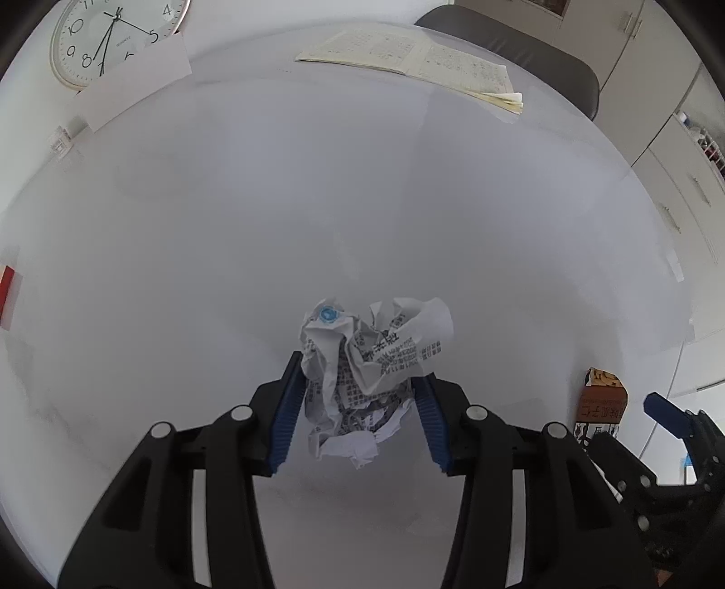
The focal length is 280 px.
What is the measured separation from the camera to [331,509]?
112 millimetres

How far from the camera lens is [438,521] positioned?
0.110m

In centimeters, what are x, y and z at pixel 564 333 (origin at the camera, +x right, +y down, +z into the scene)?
(14.4, 2.7, 15.4)

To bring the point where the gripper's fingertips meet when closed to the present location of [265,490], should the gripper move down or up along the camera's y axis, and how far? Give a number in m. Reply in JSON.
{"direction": "down", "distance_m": 0.067}

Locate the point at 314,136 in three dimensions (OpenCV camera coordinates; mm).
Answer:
(-36, -133, 205)

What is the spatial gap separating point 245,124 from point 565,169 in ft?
1.106

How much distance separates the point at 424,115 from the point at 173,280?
0.851 ft

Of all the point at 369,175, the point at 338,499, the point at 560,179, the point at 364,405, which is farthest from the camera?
the point at 560,179

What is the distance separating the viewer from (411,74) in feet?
0.858

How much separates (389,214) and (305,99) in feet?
0.557

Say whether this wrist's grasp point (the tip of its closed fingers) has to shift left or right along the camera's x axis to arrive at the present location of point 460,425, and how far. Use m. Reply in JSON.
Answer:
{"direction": "right", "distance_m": 0.032}

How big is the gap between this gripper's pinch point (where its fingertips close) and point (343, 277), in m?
0.053

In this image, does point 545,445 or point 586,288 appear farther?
point 586,288

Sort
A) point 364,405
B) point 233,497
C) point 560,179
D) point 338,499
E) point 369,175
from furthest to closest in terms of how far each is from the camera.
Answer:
point 560,179
point 369,175
point 338,499
point 364,405
point 233,497

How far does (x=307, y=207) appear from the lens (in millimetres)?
176

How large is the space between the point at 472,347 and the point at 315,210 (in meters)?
0.130

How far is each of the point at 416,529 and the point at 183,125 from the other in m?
0.394

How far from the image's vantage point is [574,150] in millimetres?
244

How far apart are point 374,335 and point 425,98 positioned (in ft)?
0.911

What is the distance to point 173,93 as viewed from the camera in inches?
9.84

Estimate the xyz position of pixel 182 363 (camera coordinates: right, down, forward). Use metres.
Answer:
(-0.101, 0.040, 0.135)

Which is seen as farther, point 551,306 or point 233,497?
point 551,306

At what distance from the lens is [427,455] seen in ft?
0.412

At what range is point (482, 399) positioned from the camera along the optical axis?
13.7 cm

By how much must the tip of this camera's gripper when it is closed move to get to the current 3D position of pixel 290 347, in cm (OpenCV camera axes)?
(-3.5, -0.7, 1.3)

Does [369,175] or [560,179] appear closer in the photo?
[369,175]

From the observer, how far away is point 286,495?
0.114m
